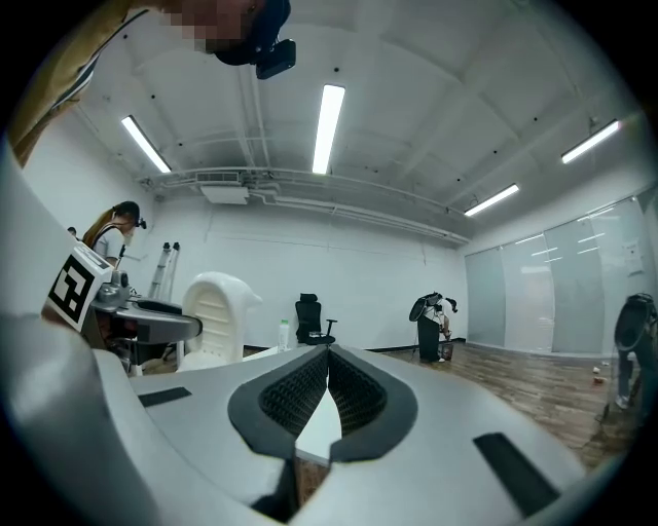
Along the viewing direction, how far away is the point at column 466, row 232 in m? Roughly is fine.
3.5 meters.
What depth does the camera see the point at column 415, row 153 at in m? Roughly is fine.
2.2 meters.
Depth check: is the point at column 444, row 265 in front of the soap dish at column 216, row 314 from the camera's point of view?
No.
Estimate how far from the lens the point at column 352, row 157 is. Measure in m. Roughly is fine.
2.7 meters.
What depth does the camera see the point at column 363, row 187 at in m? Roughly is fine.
2.9 meters.
